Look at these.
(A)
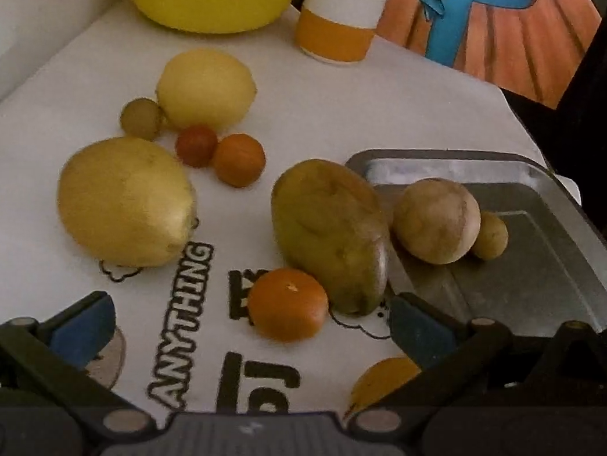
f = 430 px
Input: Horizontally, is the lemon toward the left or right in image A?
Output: Left
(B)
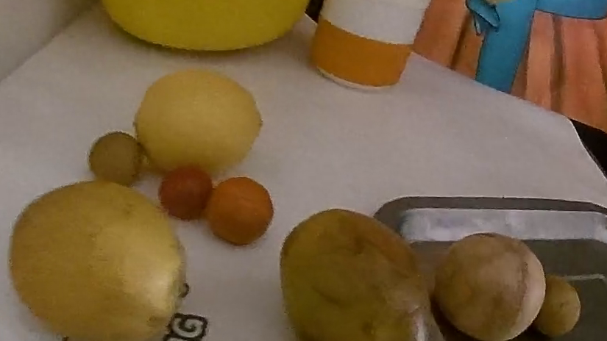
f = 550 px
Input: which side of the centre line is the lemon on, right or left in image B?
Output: Left
